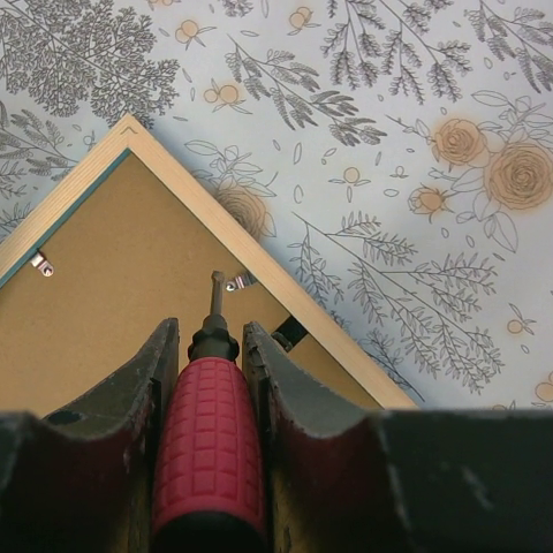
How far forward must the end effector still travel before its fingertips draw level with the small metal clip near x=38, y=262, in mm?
~103 mm.
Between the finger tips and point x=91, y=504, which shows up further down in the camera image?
Point x=91, y=504.
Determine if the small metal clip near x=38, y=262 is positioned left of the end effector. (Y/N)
Y.
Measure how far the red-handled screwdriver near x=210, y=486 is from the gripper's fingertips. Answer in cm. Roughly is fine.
~7 cm.
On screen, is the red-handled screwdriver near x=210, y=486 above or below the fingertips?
Below.
